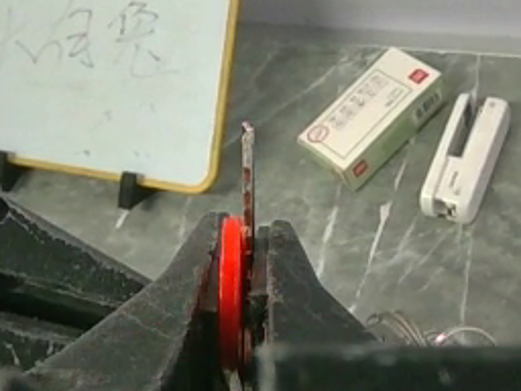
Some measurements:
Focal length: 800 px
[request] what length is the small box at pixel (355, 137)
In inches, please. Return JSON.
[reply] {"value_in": 4.4}
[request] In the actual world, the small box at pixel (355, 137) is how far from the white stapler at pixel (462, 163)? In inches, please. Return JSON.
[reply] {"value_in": 3.3}
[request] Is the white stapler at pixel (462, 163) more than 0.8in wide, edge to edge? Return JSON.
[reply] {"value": true}
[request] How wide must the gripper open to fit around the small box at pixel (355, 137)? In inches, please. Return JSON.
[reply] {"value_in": 2.4}
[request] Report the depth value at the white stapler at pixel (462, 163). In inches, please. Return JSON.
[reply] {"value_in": 22.7}
